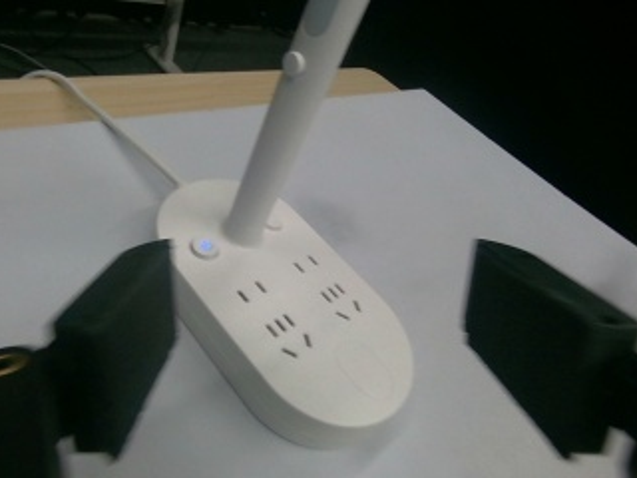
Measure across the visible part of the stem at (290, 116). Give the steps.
Real size ~ 2.0 cm
Opposite edges: (270, 107), (310, 125)
Apparent size = sqrt((310 - 270)**2 + (125 - 107)**2) = 44 px
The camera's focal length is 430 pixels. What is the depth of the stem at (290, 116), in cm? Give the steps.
Depth = focal length * real size / apparent size = 430 * 2.0 / 44 = 19.5 cm
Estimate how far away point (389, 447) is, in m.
0.228
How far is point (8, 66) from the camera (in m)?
1.454
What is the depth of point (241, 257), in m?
0.245
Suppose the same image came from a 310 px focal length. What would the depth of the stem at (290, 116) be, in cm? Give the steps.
Depth = focal length * real size / apparent size = 310 * 2.0 / 44 = 14.1 cm
